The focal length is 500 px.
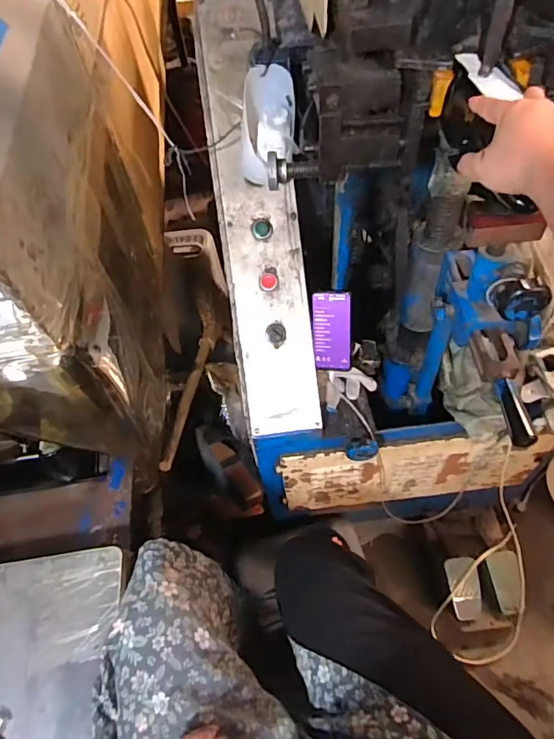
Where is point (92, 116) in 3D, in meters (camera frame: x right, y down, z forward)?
(-0.274, -0.377, 0.741)

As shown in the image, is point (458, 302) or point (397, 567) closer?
point (458, 302)

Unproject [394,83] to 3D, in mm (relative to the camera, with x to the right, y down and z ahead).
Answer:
(134, -325, 566)

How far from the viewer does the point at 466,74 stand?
0.557 meters

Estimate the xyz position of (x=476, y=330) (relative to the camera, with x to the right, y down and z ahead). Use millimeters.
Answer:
(242, -48, 604)

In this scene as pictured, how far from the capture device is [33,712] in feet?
1.871

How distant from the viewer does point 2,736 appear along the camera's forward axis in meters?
0.550

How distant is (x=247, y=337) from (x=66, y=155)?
1.277 feet

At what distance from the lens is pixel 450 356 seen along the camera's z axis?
0.954 metres

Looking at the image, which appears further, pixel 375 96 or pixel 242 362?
pixel 242 362

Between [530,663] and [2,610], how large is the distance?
4.182 ft

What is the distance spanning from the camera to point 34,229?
48.8 centimetres

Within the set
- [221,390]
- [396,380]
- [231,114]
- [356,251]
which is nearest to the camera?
[231,114]

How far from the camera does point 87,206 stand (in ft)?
2.088

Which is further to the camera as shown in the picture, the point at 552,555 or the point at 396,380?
the point at 552,555

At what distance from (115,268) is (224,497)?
22.27 inches

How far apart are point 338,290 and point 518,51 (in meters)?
0.416

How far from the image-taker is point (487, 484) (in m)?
1.165

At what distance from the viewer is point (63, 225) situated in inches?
21.97

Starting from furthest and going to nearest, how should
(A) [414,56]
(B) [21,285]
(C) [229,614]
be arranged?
(C) [229,614], (A) [414,56], (B) [21,285]

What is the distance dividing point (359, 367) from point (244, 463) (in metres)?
0.345

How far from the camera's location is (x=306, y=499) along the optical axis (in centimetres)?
111.9

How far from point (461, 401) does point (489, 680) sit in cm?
72.6
